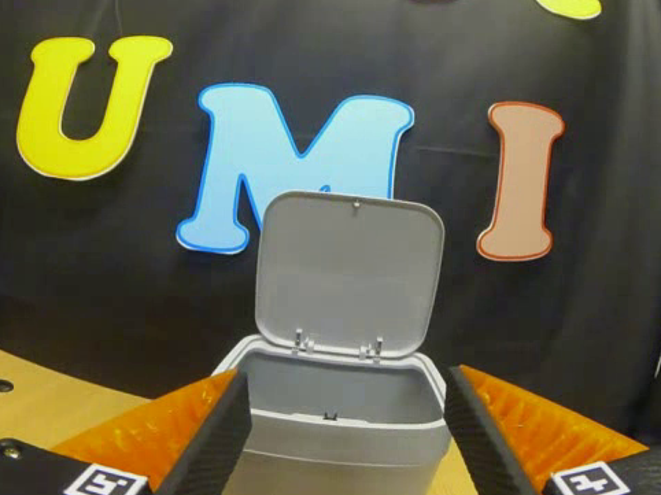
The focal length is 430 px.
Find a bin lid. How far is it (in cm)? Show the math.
Pixel: (346, 246)
Edge pixels: (258, 264), (435, 283)
Apparent size = √((435 − 258)² + (283 − 264)²) = 178 px
Actual size ≈ 18.7 cm
Distance from the camera = focal length × actual size ÷ apparent size = 430 × 18.7 ÷ 178 = 45.2 cm
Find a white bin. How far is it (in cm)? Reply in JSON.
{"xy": [346, 444], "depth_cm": 24.5}
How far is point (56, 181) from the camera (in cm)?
62.8
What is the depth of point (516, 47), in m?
0.703
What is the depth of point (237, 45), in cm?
67.4
